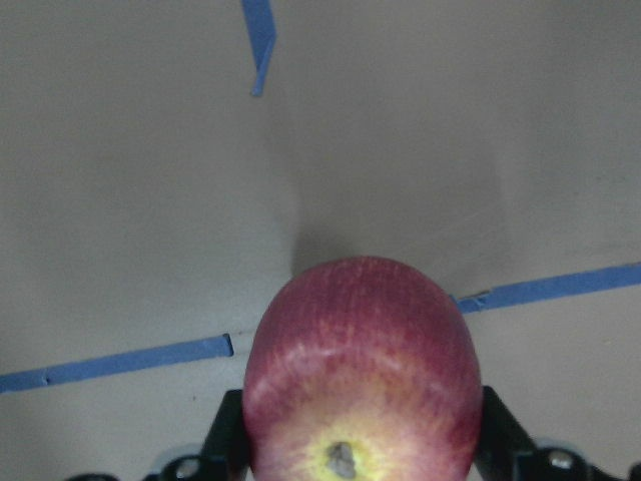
When the surface at column 454, row 427 and the surface at column 204, row 315 are compared by distance to the camera, the closer is the surface at column 454, row 427.
From the lens, the surface at column 340, row 116 is about 17cm away.
The surface at column 401, row 101 lies at roughly 17cm from the camera.
The scene depth at the surface at column 154, row 93 is 18cm.
Between the surface at column 122, row 20 and the surface at column 271, row 462, the one lying at greater depth is the surface at column 122, row 20.
